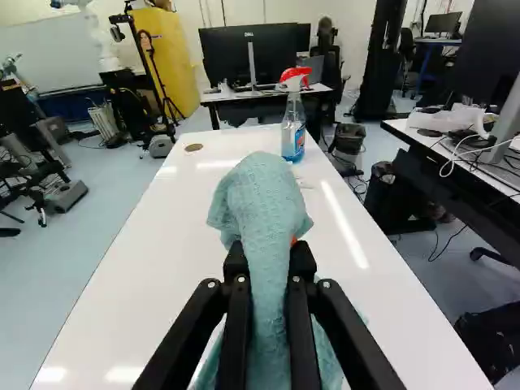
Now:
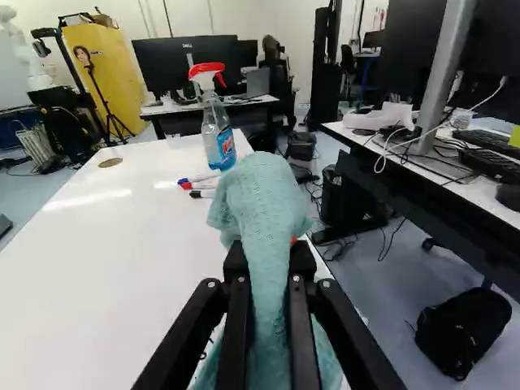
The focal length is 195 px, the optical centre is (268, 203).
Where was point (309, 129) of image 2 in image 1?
[355, 120]
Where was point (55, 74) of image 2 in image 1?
[119, 55]
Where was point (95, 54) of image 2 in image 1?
[155, 38]
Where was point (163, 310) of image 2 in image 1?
hidden
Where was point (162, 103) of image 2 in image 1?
[219, 90]
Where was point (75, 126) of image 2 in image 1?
[138, 107]
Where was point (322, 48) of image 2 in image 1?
[382, 34]
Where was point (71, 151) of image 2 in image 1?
[132, 129]
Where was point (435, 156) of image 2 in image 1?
[505, 166]
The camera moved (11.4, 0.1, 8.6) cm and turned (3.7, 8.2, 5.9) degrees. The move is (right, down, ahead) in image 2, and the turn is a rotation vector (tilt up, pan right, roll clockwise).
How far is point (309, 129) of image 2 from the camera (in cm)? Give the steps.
In image 1: (355, 120)
Lens distortion: small
Corrected for the turn = (355, 120) rotated by (-3.7, -8.2, -5.9) degrees = (314, 132)
Shift in x = 314 − 309 = 5 px, too small to triangulate
Depth by eye ≈ 331.7 cm
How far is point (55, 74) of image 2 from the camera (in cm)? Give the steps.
In image 1: (119, 55)
Lens distortion: too large to triangulate
Depth by eye ≈ 303.4 cm
